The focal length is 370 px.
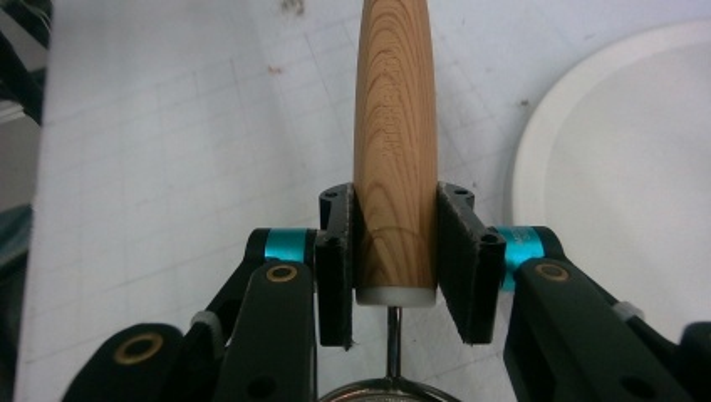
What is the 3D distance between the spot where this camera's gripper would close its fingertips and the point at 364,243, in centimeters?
2.9

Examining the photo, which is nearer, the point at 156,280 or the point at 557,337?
the point at 557,337

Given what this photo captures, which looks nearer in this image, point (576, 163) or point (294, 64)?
point (576, 163)

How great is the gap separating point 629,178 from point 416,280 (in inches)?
4.66

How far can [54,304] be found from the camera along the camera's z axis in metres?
0.168

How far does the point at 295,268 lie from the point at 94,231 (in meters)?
0.164

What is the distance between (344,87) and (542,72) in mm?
102

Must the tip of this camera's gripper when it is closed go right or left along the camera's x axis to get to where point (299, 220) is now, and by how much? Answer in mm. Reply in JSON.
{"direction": "left", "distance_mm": 35}

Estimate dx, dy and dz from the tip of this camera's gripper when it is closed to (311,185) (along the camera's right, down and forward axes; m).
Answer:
(-0.030, -0.014, 0.064)

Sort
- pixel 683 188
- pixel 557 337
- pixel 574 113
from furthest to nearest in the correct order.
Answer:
pixel 574 113 → pixel 683 188 → pixel 557 337

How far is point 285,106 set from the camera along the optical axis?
0.199m

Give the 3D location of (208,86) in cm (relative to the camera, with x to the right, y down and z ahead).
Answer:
(-8.7, -6.7, 21.4)

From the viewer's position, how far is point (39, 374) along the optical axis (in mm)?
155

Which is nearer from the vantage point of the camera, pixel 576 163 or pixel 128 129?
pixel 576 163

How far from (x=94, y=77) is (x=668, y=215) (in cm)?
31.2

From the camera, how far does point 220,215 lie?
6.94 inches

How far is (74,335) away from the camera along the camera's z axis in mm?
160

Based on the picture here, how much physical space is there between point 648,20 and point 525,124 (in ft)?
0.309

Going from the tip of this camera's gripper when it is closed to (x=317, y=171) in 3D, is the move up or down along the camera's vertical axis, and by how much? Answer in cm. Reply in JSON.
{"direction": "up", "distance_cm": 2.0}

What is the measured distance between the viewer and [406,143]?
0.271ft

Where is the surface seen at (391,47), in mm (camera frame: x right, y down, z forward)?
(9, -39, 92)

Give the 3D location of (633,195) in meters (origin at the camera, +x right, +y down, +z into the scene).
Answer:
(0.109, -0.002, 0.142)

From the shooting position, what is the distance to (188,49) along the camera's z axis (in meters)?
0.231

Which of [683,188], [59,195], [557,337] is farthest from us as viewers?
[59,195]

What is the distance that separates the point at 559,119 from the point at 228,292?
155mm

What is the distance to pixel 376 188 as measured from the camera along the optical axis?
8.4 cm

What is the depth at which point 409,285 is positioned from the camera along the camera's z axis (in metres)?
0.081
